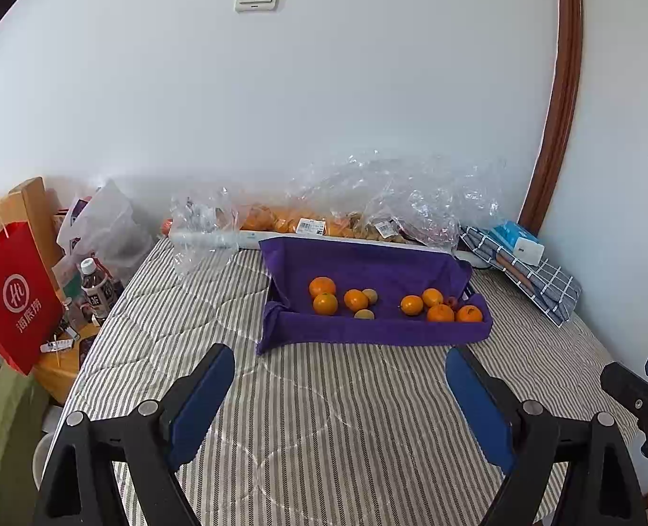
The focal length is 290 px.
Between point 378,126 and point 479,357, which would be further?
point 378,126

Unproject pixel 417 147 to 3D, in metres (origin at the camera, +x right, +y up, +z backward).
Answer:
(0.215, 0.272, -0.619)

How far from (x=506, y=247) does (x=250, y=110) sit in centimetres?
65.7

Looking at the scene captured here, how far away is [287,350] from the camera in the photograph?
13.91 inches

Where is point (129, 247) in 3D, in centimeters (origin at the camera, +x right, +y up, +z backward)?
(-44.4, 3.7, -55.5)

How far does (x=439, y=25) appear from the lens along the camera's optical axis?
45.5 cm

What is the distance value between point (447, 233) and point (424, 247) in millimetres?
61

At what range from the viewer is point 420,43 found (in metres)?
0.48

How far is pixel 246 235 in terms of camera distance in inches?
20.95

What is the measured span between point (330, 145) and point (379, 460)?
587 mm

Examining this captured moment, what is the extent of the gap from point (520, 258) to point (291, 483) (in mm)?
631

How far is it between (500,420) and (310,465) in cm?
23.0

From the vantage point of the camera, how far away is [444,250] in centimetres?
55.3

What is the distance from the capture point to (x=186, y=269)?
43.2 centimetres

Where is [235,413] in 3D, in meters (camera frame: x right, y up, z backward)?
(-0.094, -0.157, -0.267)

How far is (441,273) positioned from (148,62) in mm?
778

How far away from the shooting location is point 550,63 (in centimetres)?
47.3

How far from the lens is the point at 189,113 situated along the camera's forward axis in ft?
1.75

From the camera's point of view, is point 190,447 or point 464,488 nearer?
point 190,447

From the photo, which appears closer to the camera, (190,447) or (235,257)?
(190,447)

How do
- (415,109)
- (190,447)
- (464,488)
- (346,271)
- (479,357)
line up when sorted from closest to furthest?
(190,447) < (464,488) < (479,357) < (346,271) < (415,109)

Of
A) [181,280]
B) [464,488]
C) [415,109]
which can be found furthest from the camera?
[415,109]

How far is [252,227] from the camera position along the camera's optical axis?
22.74 inches
